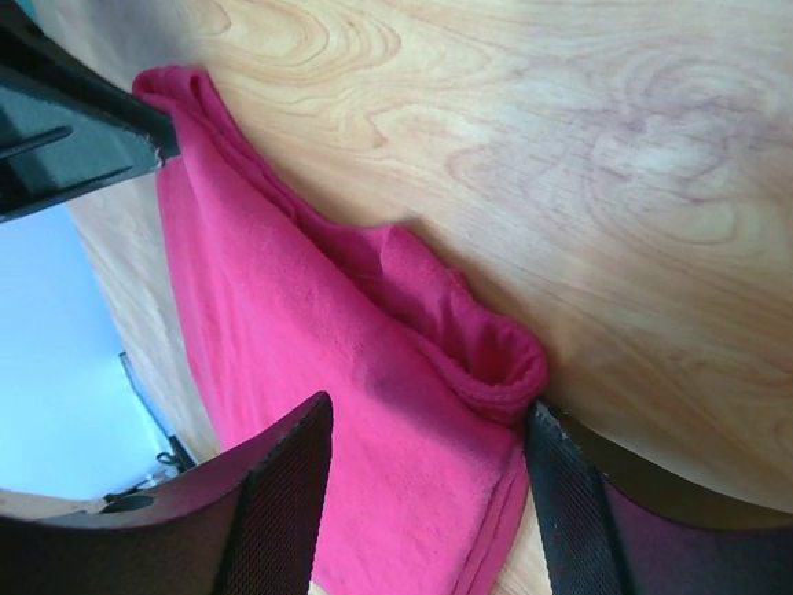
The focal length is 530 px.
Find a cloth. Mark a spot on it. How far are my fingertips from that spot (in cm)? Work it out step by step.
Where the fingertips would meet: pixel (429, 400), depth ≈ 14.9 cm
Cloth: pixel (297, 302), depth ≈ 18.2 cm
Forward = object depth - fingertip depth = 18.2 - 14.9 = 3.3 cm
Right of the fingertips ≈ -4.6 cm
Down from the fingertips ≈ -2.9 cm
Distance = sqrt(forward^2 + right^2 + down^2) = sqrt(3.3^2 + (-4.6)^2 + (-2.9)^2) = 6.4 cm
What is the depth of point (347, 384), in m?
0.18
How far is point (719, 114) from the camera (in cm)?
8.6
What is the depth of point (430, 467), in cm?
16.7
